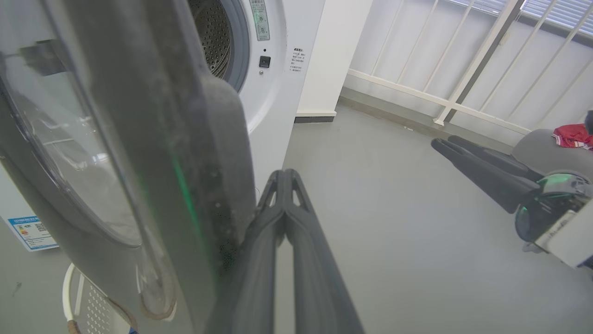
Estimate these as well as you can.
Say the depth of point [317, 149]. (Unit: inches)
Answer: About 46.1 inches
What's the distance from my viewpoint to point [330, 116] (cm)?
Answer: About 144.5 centimetres
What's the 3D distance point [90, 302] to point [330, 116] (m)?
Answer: About 1.326 metres
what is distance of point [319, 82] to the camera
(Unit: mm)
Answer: About 1257 millimetres
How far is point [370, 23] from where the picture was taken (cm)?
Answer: About 163.5 centimetres
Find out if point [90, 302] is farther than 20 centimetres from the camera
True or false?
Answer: True
